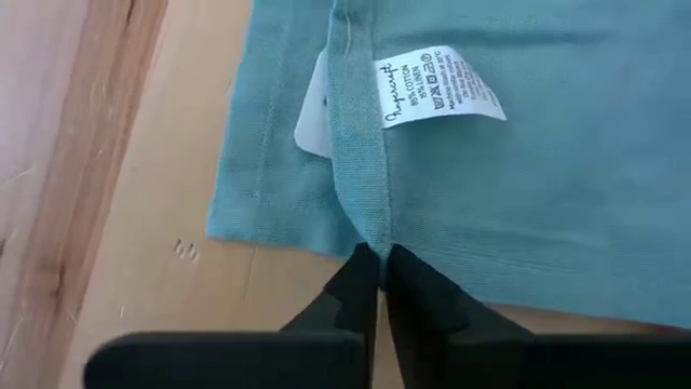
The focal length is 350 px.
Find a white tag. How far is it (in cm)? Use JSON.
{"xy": [430, 85], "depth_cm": 11.1}
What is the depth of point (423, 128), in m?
0.12
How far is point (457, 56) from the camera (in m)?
0.12
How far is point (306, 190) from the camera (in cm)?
11.5
